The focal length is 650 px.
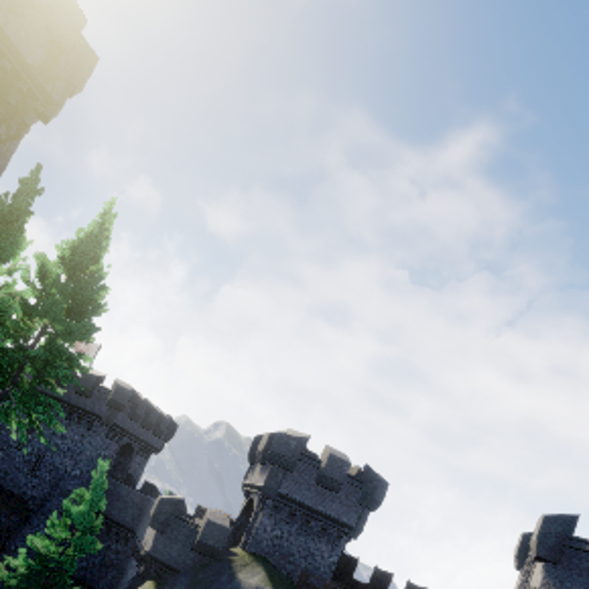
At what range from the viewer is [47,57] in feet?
91.4

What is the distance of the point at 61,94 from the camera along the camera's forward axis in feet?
95.4

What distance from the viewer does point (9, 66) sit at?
26.2 meters

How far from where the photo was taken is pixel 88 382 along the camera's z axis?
155 feet

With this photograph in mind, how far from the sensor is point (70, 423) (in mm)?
47011

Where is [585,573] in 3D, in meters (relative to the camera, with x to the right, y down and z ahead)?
(11.05, 10.94, 25.63)

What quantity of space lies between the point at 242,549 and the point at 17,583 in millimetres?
11859

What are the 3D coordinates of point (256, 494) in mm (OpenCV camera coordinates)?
(-2366, 11630, 36301)

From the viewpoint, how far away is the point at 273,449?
114 feet

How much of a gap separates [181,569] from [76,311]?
51.3 ft

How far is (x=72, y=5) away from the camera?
27841 mm

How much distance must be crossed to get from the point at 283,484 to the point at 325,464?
8.40ft

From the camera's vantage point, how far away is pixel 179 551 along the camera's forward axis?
3283cm

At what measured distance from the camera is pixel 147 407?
51.2 meters

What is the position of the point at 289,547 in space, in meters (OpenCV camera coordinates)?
(-0.45, 13.82, 34.07)

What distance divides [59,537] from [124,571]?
1275 centimetres
